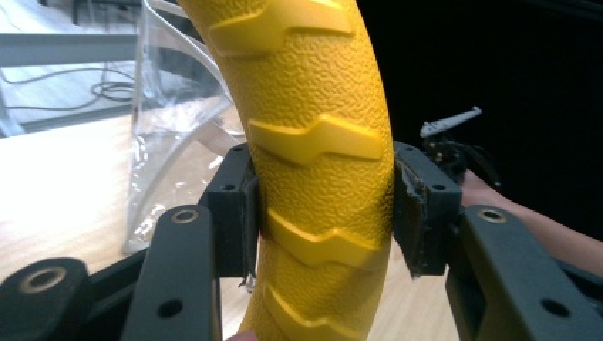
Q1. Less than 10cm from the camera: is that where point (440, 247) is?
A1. yes

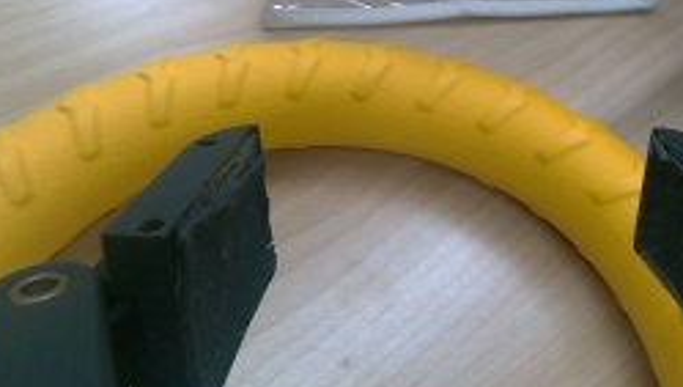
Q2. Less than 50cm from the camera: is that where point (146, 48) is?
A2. yes

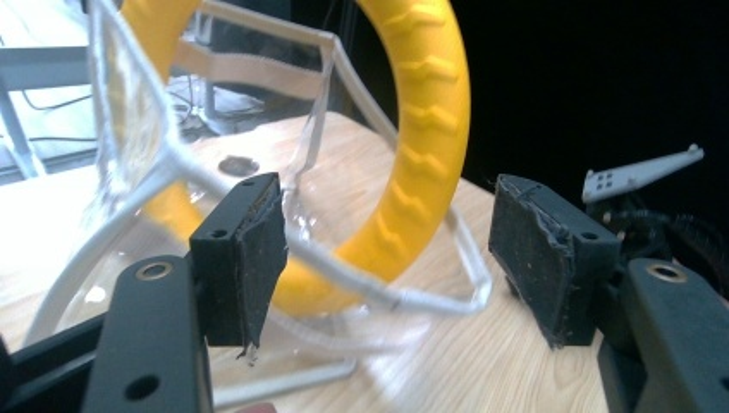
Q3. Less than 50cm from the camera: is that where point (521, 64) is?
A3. no

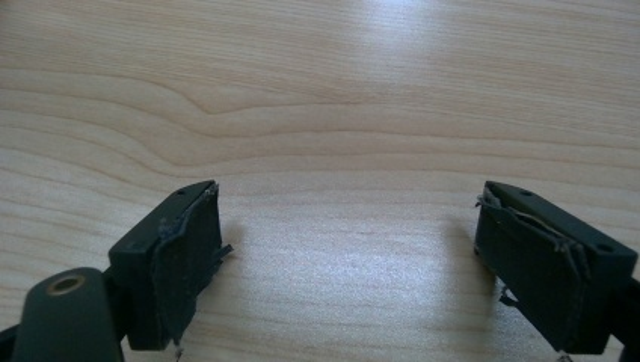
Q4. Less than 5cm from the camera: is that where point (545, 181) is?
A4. no

